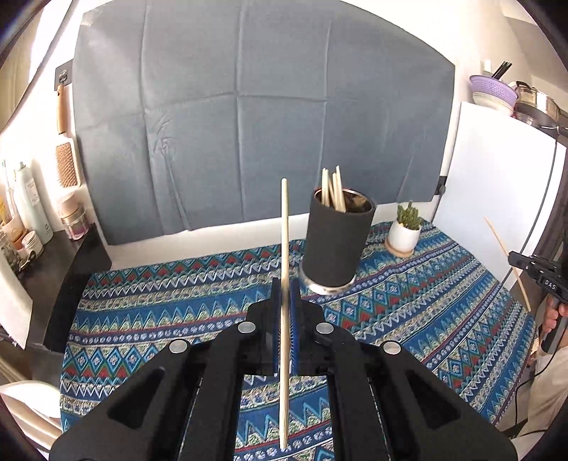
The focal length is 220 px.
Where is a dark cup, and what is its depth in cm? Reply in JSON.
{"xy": [336, 237], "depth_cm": 32.6}
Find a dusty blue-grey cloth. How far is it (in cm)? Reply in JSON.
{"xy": [200, 103], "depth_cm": 36.5}
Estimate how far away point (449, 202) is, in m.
0.763
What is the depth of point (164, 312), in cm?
31.6
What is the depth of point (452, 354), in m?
0.249
